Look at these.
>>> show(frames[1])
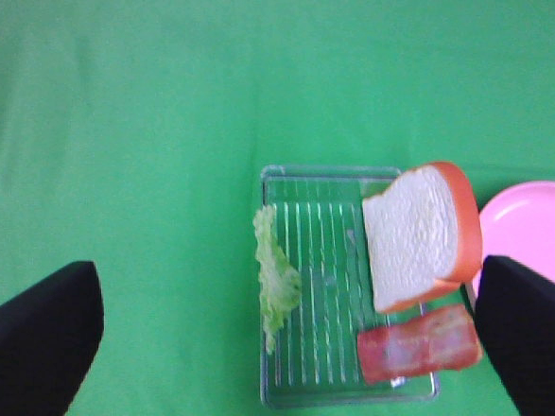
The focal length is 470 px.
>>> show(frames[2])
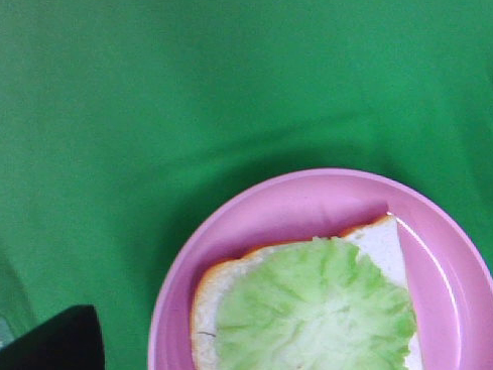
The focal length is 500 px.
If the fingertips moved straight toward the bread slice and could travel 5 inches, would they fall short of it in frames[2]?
Yes
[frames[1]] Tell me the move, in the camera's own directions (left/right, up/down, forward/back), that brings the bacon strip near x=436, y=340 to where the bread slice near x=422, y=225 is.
0.4 inches to the left, then 3.4 inches up, then 0.1 inches forward
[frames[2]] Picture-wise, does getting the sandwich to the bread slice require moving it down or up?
Up
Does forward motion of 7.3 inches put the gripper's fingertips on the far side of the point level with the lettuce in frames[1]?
No
